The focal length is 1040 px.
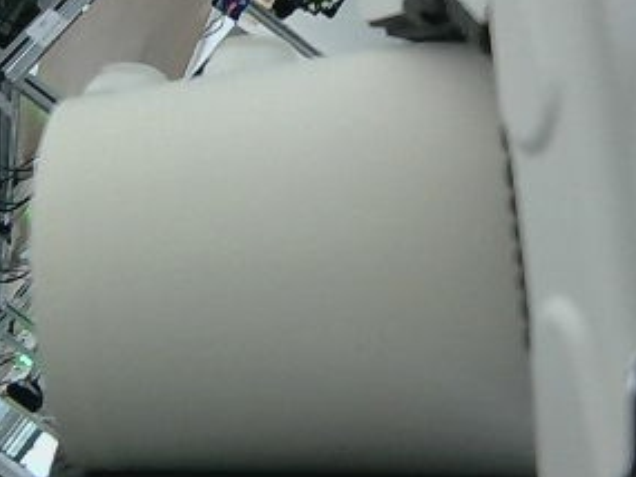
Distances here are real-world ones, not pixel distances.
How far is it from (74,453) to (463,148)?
5.6 centimetres

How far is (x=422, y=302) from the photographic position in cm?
10.7

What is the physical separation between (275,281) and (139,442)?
24 millimetres

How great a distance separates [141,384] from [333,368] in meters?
0.021

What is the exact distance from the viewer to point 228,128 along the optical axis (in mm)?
119

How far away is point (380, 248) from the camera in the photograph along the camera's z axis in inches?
4.25

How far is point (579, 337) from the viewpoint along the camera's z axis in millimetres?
84

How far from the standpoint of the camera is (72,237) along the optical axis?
11.7 cm

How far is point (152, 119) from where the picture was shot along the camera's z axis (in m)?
0.123

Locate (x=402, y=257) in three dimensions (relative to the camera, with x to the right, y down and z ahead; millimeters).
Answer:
(9, 2, 107)

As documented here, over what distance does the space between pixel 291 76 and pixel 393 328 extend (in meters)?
0.034

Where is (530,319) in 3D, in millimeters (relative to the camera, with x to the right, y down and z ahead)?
(19, 7, 95)

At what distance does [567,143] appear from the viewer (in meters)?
0.085

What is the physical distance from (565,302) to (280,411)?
1.53 inches

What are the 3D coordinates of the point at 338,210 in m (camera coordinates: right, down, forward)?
(0.002, -0.003, 0.110)

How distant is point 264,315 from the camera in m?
0.112

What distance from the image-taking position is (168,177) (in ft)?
0.383

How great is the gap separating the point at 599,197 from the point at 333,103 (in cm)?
4.2
